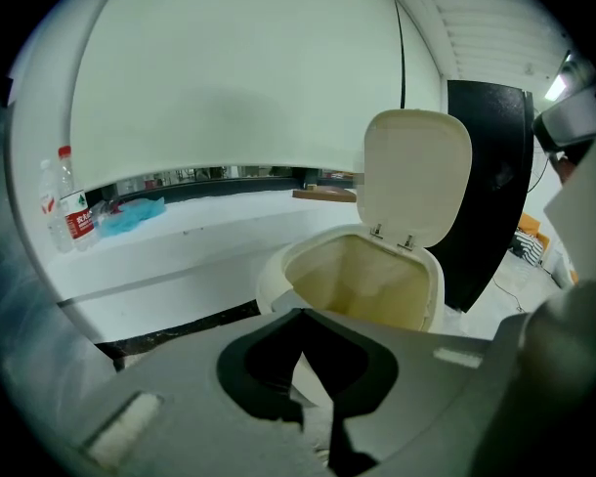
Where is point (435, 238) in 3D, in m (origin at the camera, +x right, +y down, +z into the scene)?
(0.241, -0.001, 0.204)

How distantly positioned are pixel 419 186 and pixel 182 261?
0.493 metres

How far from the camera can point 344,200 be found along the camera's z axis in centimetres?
54.7

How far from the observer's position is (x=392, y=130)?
19.1 centimetres

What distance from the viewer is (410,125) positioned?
16.9 centimetres

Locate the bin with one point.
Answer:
(276, 274)

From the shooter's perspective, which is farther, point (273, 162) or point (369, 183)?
point (273, 162)

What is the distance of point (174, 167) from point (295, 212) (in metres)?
0.381

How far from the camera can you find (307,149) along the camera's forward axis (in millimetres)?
560

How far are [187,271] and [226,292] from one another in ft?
0.439

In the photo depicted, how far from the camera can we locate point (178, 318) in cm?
32.5

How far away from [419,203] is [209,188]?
0.633m

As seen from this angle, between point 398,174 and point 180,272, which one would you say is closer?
point 398,174

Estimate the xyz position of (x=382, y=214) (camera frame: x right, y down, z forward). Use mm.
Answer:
(165, -47, 264)

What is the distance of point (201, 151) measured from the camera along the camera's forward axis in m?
0.358

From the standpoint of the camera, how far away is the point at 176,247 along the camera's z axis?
0.258 metres

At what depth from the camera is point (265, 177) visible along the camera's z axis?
622 mm

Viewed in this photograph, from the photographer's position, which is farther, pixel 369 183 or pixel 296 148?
pixel 296 148
